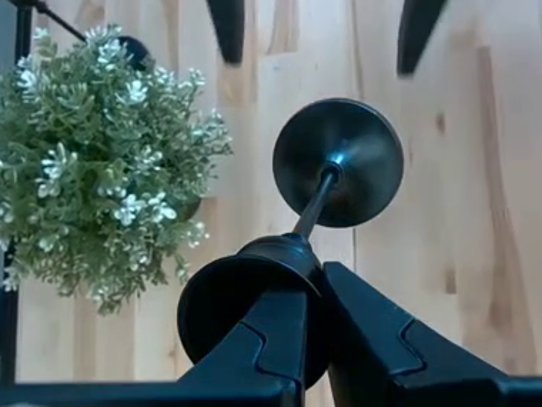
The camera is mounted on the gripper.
Q: Now find how far the spot at x=234, y=92 is from the spot at x=337, y=114. Measure in inches.
A: 12.0
Q: How far back from the lens is the spot at x=234, y=92? Measure in inches.
A: 19.0
Q: 10 inches: is the spot at x=307, y=150 farther than that from the camera? (Y/N)
A: N
Q: How far is the spot at x=337, y=114 from where the picture was taken? Measure in inches.
A: 7.6
Q: Check which of the spot at x=89, y=222 and the spot at x=385, y=113 is farther from the camera.
A: spot at x=385, y=113
Q: What's the range from the camera to the spot at x=261, y=184? Measure in inches.
A: 18.1
Q: What's the depth to the spot at x=49, y=54? Measure in inches.
A: 11.7
Q: How far is the spot at x=89, y=222 to the spot at x=385, y=113? Measure in inches.
A: 11.2
